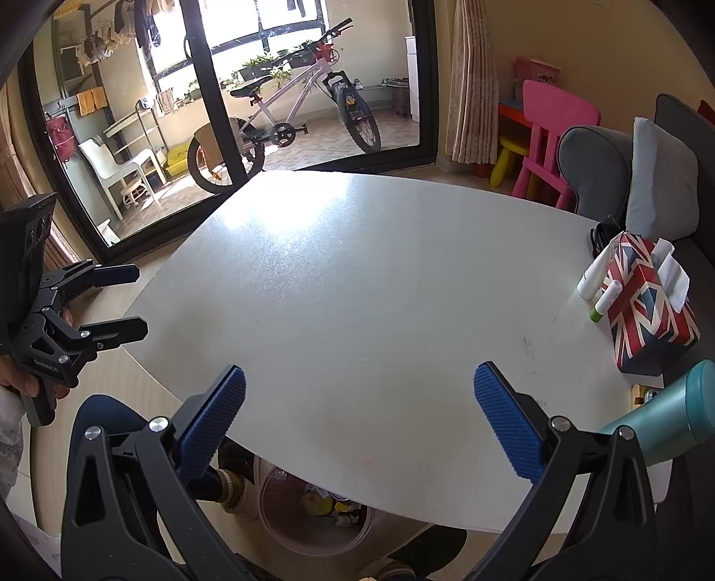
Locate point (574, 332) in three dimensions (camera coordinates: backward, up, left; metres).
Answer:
(-0.268, -0.055, -0.274)

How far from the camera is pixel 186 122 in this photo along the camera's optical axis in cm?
207.7

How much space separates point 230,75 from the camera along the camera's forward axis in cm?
180.9

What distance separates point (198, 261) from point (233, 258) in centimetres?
8.5

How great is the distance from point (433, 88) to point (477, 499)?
163.0 cm

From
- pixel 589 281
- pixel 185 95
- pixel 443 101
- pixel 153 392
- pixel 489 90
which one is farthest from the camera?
pixel 185 95

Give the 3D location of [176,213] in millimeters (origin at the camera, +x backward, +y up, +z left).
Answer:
(-1288, 439, 1046)

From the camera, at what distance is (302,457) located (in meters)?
0.227

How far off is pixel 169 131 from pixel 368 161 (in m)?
2.378

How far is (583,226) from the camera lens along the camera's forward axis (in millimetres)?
392

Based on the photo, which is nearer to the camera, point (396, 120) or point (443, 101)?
point (443, 101)

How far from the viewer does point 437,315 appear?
0.315 metres

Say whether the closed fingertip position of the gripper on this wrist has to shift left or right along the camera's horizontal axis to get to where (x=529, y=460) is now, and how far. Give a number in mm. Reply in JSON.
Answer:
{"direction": "right", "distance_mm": 51}

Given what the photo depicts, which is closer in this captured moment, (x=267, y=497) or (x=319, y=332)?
(x=319, y=332)

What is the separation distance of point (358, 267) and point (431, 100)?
136.5 centimetres

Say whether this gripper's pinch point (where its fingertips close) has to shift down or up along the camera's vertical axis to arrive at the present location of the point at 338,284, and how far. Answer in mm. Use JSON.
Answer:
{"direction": "up", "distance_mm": 43}

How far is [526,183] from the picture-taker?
1009mm

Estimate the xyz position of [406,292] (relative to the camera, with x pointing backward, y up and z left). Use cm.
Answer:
(-34.3, -0.3, -6.1)

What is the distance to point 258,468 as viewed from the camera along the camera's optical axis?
584mm

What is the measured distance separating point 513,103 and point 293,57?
1.299 metres

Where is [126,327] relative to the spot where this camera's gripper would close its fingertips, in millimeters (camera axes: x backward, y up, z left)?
(-5, 11, 156)

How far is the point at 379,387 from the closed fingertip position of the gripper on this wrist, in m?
0.153

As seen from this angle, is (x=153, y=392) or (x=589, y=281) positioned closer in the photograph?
(x=589, y=281)

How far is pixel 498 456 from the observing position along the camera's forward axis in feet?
0.660

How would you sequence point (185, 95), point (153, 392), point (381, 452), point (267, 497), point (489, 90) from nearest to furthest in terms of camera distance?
point (381, 452), point (267, 497), point (153, 392), point (489, 90), point (185, 95)

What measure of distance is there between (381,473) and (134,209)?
9.460 ft

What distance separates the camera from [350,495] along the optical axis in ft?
0.650
